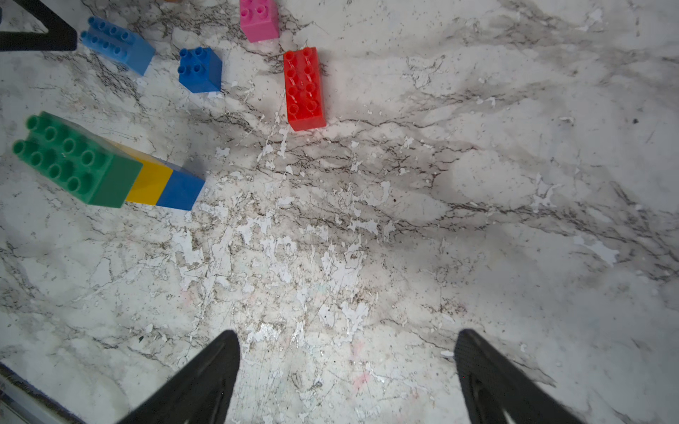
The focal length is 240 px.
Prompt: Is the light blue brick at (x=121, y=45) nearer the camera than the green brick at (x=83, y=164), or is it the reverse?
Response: the green brick

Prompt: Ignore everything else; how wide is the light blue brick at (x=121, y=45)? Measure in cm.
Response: 3.2cm

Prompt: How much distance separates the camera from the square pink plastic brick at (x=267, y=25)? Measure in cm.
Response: 22.9cm

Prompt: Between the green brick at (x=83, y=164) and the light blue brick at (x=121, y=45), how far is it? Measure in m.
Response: 0.188m

